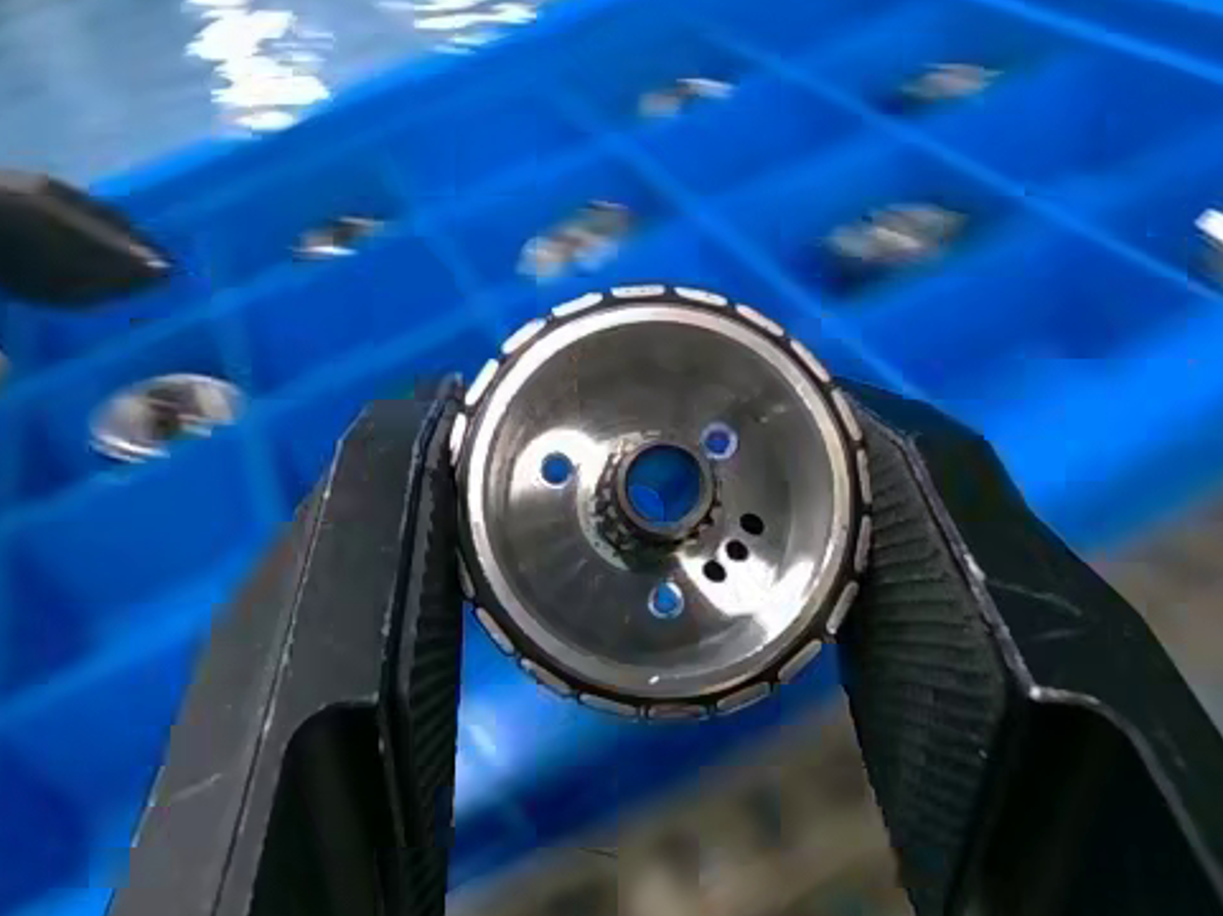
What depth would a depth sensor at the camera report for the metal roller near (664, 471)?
8.6 cm
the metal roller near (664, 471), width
3.3 cm
